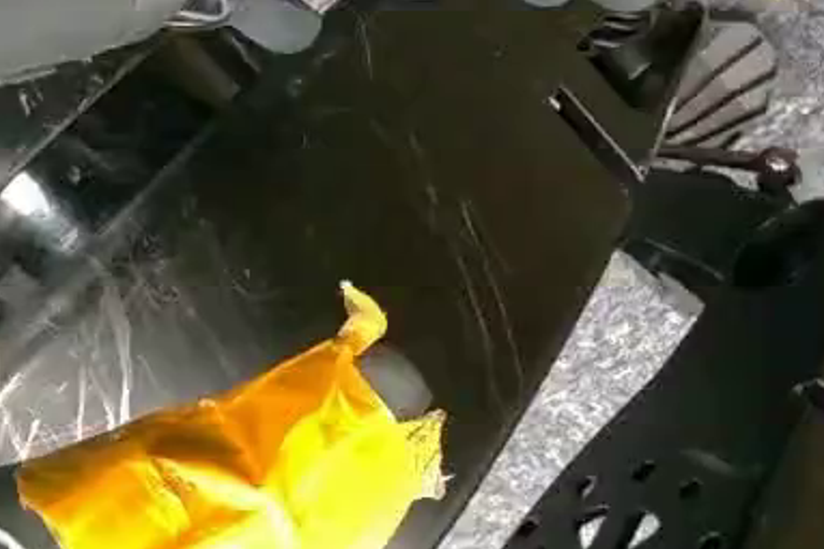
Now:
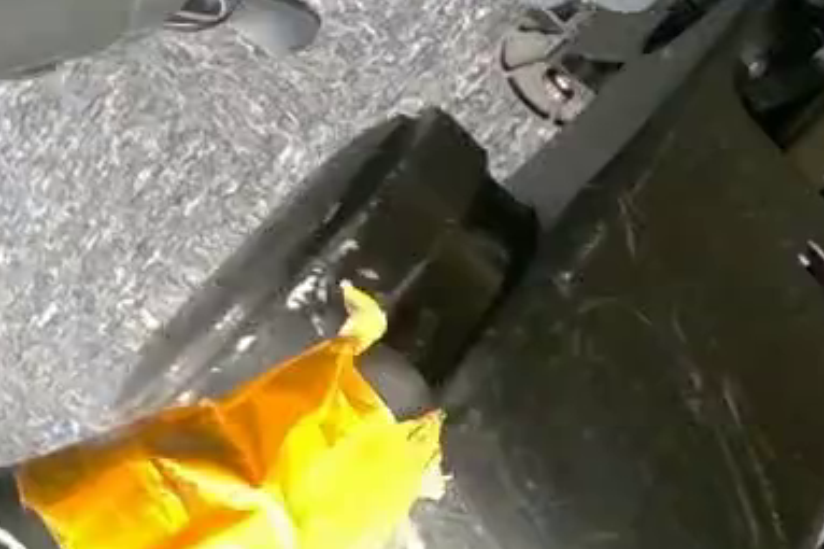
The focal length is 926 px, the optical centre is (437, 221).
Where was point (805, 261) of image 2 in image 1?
[556, 104]
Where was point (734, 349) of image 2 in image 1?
[473, 173]
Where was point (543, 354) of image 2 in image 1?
[267, 152]
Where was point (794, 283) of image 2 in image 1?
[543, 121]
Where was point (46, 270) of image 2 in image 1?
out of view
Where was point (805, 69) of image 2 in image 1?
out of view
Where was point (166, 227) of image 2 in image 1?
hidden
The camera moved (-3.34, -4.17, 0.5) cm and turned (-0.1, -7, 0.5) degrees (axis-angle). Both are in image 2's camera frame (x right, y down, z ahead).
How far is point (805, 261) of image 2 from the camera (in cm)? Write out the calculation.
In image 1: (556, 104)
Lens distortion: small
Without the rotation = (556, 104) rotated by (0.1, 7, -0.5) degrees = (672, 98)
Disparity in y = 98 - 261 = -163 px
Pixels from centre = 98 - 221 = -123 px
Depth = (focal length × move down - pixels from centre × move ahead) / disparity = (926 × (-4.17) - (-123) × 0.5) / (-163) = (-3861.42 - (-61.5)) / (-163) = -3799.92 / (-163) = 23.3 cm
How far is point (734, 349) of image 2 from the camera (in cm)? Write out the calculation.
In image 1: (473, 173)
Lens distortion: small
Without the rotation = (473, 173) rotated by (0.1, 7, -0.5) degrees = (587, 170)
Disparity in y = 170 - 349 = -179 px
Pixels from centre = 170 - 221 = -51 px
Depth = (focal length × move down - pixels from centre × move ahead) / disparity = (926 × (-4.17) - (-51) × 0.5) / (-179) = (-3861.42 - (-25.5)) / (-179) = -3835.92 / (-179) = 21.4 cm
